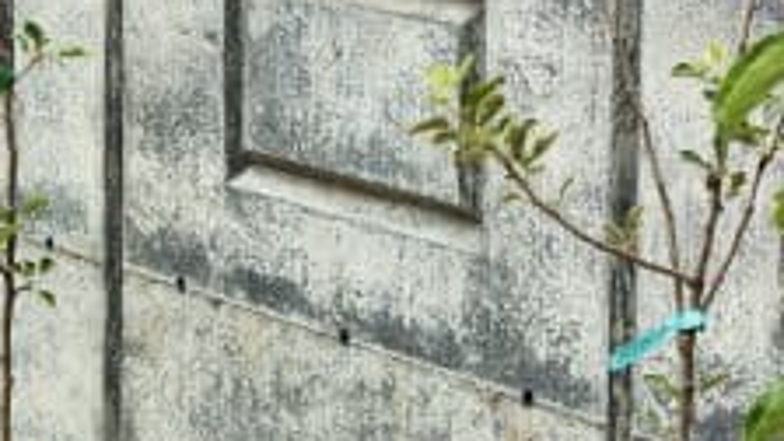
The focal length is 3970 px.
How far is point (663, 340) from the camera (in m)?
4.193
